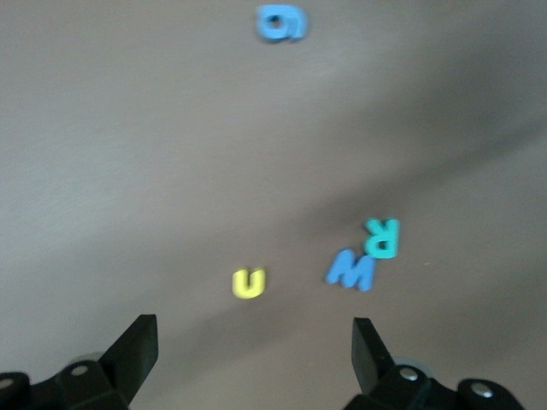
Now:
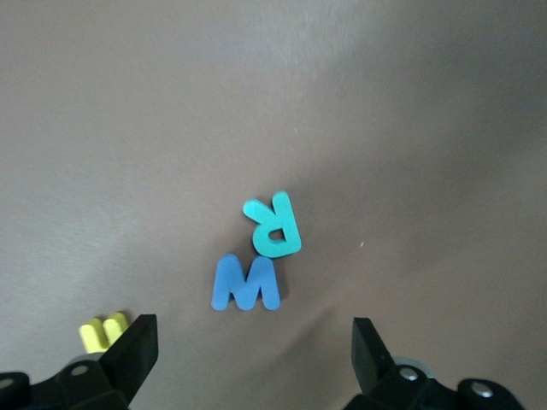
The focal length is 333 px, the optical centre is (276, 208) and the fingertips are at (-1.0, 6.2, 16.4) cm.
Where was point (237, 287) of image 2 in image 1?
[346, 271]
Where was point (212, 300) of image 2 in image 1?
[326, 275]
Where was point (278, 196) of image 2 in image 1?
[391, 221]
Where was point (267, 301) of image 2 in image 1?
[361, 285]
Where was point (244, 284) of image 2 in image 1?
[351, 270]
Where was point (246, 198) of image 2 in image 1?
[368, 217]
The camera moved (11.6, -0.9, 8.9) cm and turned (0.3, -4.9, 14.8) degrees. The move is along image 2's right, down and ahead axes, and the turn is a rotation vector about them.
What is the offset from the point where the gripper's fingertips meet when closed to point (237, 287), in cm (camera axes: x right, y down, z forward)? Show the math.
In image 1: (346, 271)
Lens distortion: small
With the camera's turn undone = (346, 271) rotated by (-0.3, 4.9, -14.8) degrees = (391, 250)
Disparity in x = 391 - 237 = 154 px
Pixels from centre = 391 - 276 = 115 px
Depth = (focal length * move right - pixels from centre * move ahead) / disparity = (333 * 11.6 - 115 * 8.9) / 154 = (3862.8 - 1023.5) / 154 = 2839.3 / 154 = 18.4 cm
Right of the camera = (x - centre x) * depth / focal length = (237 - 276) * 18.4 / 333 = -2.2 cm
Down from the camera = (y - centre y) * depth / focal length = (287 - 208) * 18.4 / 333 = 4.4 cm
From the fingertips = (right, down, depth) - fingertips = (-2.2, 4.4, 18.4) - (-1.0, 6.2, 16.4) = (-1.2, -1.8, 2.0) cm
Between the fingers? no
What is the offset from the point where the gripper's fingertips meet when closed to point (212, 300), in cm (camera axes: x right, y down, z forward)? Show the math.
In image 1: (326, 275)
Lens distortion: small
With the camera's turn undone = (326, 275) rotated by (-0.3, 4.9, -14.8) degrees = (371, 259)
Disparity in x = 371 - 212 = 159 px
Pixels from centre = 371 - 276 = 95 px
Depth = (focal length * move right - pixels from centre * move ahead) / disparity = (333 * 11.6 - 95 * 8.9) / 159 = (3862.8 - 845.5) / 159 = 3017.3 / 159 = 19.0 cm
Right of the camera = (x - centre x) * depth / focal length = (212 - 276) * 19.0 / 333 = -3.7 cm
Down from the camera = (y - centre y) * depth / focal length = (300 - 208) * 19.0 / 333 = 5.2 cm
From the fingertips = (right, down, depth) - fingertips = (-3.7, 5.2, 19.0) - (-1.0, 6.2, 16.4) = (-2.7, -1.0, 2.6) cm
Between the fingers? no
